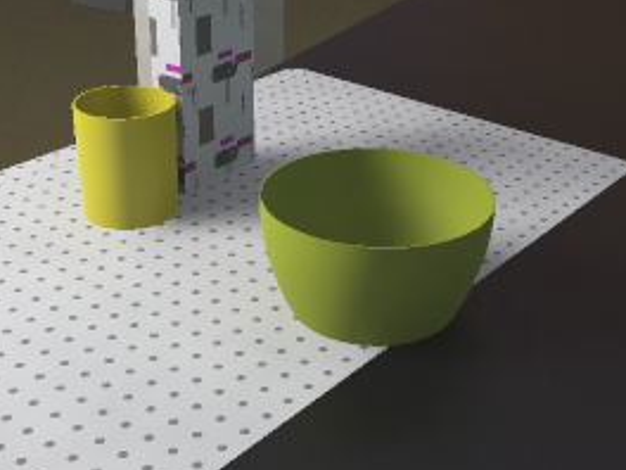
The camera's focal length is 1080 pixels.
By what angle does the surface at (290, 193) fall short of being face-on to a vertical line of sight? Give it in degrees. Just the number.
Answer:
83
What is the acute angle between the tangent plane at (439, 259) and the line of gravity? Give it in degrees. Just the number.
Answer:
4
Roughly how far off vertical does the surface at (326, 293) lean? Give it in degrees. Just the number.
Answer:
13
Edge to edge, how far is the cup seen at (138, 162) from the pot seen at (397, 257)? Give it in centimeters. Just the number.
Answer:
11.3
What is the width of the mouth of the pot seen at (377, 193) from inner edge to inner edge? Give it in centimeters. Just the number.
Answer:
14.8
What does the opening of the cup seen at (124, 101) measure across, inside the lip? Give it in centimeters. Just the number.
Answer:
7.0
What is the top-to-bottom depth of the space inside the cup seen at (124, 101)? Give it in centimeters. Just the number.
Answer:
8.5
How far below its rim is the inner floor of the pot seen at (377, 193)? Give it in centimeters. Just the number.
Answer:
7.3
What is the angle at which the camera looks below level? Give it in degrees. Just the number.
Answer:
27
